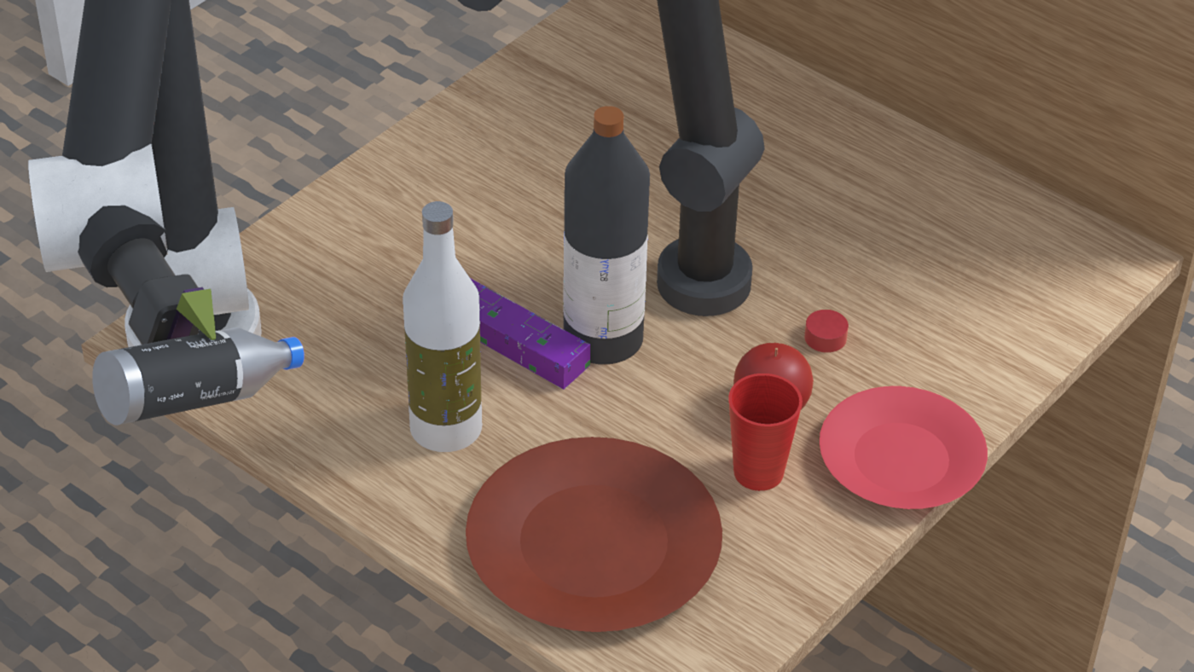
Query: From the camera's point of view, which is nearer: the surface at (667, 127) or the bottle at (605, 241)?
Result: Between the surface at (667, 127) and the bottle at (605, 241), the one more in the foreground is the bottle at (605, 241).
Query: i need the depth for the surface at (402, 591)
Result: From the lens, the surface at (402, 591) is about 3.54 m away.
Query: distance from camera to the box at (530, 339)?
Result: The camera is separated from the box at (530, 339) by 2.60 m.
Query: Report the depth value at the plate at (594, 534).
Result: The camera is separated from the plate at (594, 534) by 2.45 m.
Query: Find the depth of the surface at (167, 301).
Result: The z-distance from the camera to the surface at (167, 301) is 2.28 m.
Query: Please compute the straight-line distance between the plate at (594, 534) and the bottle at (605, 241).
Result: The distance separating the plate at (594, 534) and the bottle at (605, 241) is roughly 0.30 m.
